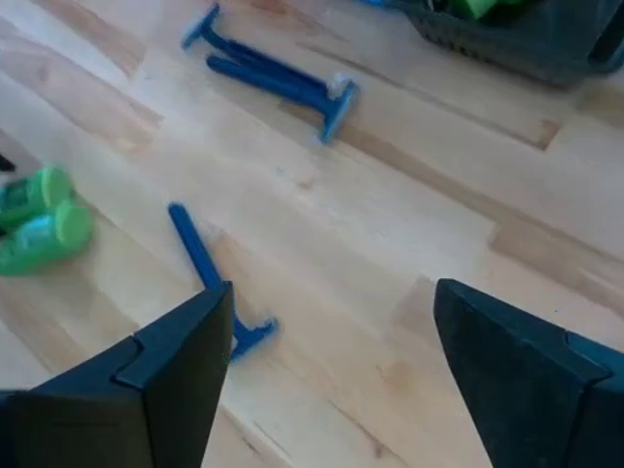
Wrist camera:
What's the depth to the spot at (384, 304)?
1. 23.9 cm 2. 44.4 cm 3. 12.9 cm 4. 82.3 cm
1.

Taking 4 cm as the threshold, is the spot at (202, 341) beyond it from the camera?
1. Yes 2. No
1.

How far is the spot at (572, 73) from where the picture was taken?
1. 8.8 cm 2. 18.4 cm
2.

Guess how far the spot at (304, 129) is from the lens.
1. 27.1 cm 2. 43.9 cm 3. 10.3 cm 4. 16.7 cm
1.

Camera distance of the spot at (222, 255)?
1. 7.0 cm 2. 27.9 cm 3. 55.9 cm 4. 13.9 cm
2.

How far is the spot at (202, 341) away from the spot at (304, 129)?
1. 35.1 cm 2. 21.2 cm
2.

